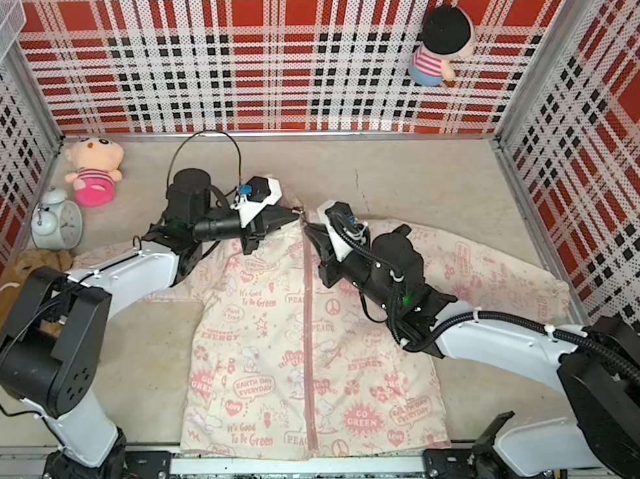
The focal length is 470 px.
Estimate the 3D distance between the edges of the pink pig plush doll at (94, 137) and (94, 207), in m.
0.17
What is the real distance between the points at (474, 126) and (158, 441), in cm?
104.9
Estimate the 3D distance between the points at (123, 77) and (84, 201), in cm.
31.4
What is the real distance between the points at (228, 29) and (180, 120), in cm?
31.9
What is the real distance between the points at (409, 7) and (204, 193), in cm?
63.7
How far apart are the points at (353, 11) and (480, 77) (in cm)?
37.6
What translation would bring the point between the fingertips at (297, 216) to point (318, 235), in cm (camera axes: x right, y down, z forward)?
3.2, 3.0, -2.5
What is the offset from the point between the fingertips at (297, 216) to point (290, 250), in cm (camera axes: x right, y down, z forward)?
-0.7, 6.8, 6.3
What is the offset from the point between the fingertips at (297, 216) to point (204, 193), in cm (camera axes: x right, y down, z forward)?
-14.6, -4.1, -10.3
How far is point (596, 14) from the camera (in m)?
0.94
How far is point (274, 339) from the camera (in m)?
0.90
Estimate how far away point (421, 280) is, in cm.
66.9
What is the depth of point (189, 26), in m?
1.03
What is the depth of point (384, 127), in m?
1.27
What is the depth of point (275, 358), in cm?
86.9
